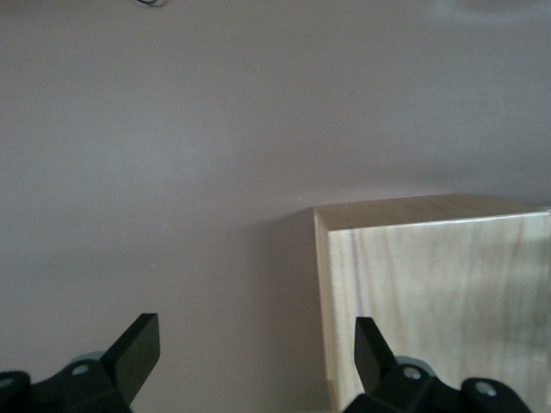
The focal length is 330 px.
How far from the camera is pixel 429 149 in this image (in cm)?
59.1

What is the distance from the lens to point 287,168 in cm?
60.3

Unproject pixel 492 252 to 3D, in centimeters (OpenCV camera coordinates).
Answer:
(25.3, 5.0, 39.2)

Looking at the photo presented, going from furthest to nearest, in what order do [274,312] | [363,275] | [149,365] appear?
1. [274,312]
2. [363,275]
3. [149,365]

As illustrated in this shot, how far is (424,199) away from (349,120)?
0.618 feet

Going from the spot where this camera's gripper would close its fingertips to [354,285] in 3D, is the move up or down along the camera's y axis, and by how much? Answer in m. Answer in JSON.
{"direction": "down", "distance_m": 0.030}

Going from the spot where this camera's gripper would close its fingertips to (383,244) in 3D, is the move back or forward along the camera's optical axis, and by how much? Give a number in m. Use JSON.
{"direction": "forward", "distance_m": 0.234}

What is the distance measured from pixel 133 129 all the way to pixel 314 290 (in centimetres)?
44.6

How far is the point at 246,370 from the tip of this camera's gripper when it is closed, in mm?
562

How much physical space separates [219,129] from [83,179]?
0.891 feet

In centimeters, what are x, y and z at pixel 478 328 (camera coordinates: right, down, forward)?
(24.6, 14.5, 40.7)

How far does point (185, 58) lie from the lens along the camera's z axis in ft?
1.901

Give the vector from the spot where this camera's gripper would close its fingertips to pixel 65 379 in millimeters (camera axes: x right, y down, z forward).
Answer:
(-56, -10, -62)

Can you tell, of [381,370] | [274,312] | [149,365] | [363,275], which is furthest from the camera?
[274,312]

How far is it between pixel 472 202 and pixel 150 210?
0.546m

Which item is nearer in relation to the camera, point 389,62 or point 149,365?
point 149,365

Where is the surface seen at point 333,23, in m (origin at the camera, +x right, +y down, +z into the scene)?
(0.095, -0.319, 0.566)

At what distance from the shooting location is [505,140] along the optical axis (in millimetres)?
586

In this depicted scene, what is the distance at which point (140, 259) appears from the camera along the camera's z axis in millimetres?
634

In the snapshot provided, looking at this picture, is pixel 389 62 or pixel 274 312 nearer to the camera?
pixel 389 62

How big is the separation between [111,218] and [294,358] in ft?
1.456

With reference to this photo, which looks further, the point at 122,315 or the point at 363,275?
the point at 122,315

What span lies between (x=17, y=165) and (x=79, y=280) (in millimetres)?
241

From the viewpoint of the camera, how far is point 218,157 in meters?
0.603

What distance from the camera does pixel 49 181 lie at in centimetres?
61.7

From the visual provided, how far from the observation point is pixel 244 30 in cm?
57.1

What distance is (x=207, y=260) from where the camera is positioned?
631 millimetres
